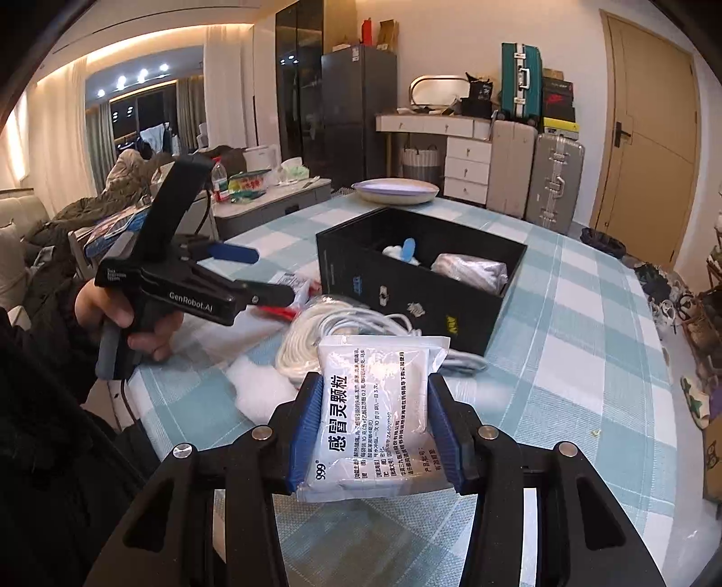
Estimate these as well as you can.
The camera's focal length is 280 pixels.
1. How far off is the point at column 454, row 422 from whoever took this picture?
Approx. 0.085 meters
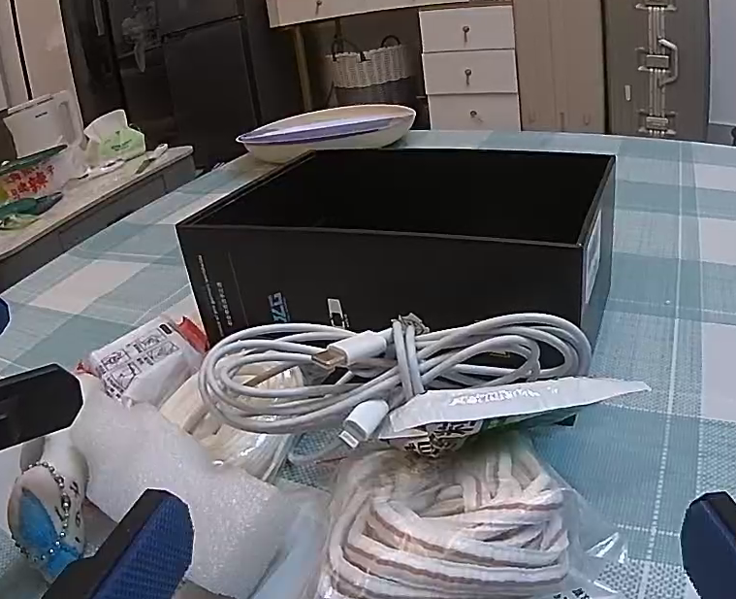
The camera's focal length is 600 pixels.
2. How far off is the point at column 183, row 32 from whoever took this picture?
Approx. 2.357 meters
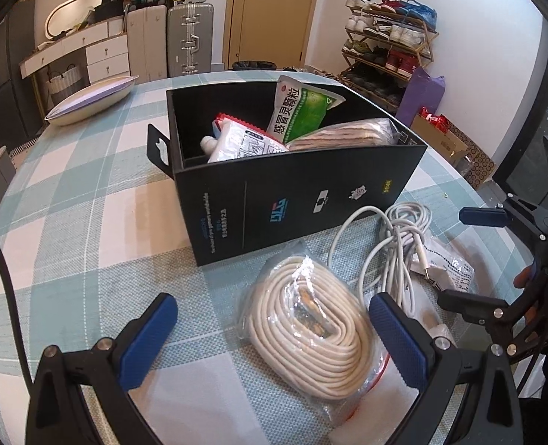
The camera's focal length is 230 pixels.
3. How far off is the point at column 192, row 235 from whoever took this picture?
Approx. 0.113 meters
